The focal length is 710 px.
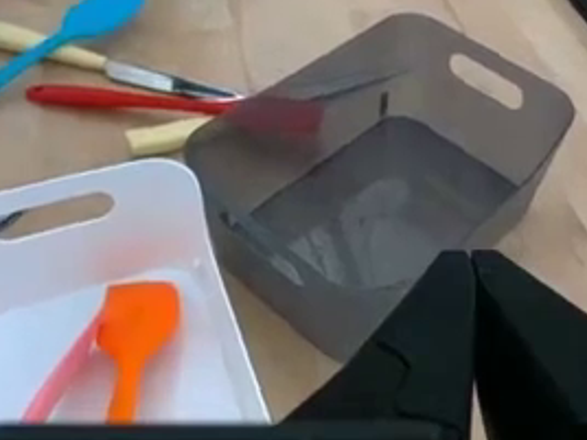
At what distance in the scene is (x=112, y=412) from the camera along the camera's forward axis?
0.319 m

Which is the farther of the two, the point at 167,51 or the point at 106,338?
the point at 167,51

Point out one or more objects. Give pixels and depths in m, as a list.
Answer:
- grey tray (395,187): 0.457 m

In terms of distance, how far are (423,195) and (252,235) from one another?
14.8cm

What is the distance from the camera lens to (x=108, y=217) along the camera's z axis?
0.374 meters

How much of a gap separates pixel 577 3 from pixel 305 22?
0.807 feet

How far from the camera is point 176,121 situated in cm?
49.8

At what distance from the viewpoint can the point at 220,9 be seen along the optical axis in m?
0.587

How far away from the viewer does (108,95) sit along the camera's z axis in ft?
1.628

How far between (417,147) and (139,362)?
235 mm

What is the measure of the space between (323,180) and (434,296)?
0.377 m

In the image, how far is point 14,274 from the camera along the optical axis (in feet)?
1.237

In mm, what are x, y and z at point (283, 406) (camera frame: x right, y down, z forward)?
(-3, 91, 362)

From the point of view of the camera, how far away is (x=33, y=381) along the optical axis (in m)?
0.370

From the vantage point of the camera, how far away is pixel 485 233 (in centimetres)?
37.7

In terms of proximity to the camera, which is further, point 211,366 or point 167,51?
point 167,51

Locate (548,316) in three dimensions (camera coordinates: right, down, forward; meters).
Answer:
(0.029, 0.011, 0.077)
